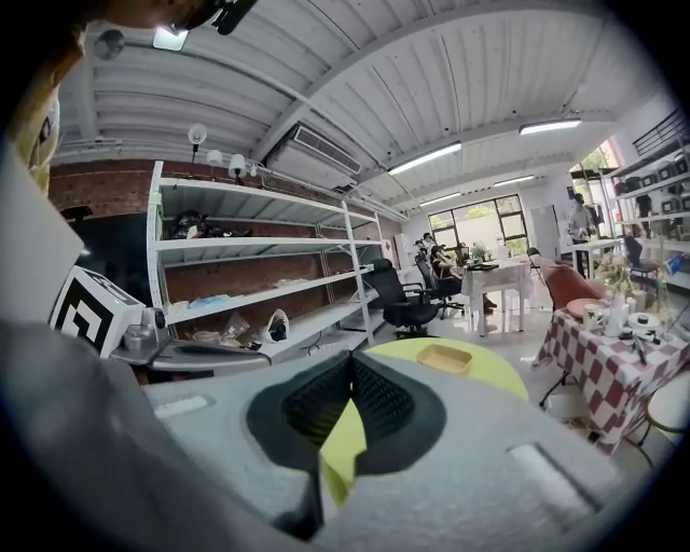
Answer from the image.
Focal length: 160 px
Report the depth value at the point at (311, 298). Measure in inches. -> 90.4 inches.
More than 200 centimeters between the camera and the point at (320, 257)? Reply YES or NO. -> YES.
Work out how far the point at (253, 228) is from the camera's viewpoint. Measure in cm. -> 173.8 centimeters.
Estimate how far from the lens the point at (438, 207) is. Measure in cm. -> 511.1 centimeters.
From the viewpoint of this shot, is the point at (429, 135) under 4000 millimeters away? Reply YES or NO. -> YES.
